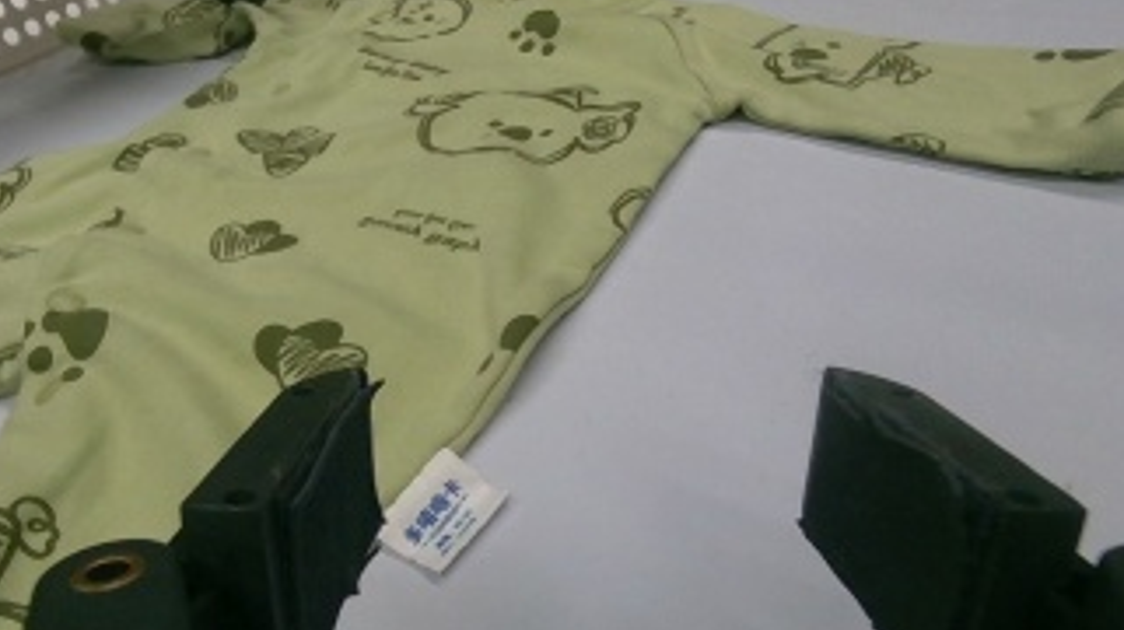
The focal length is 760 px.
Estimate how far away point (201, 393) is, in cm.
19.7
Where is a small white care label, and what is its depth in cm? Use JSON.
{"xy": [439, 509], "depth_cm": 16.9}
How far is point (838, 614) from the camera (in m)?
0.143
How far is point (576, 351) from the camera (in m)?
0.206
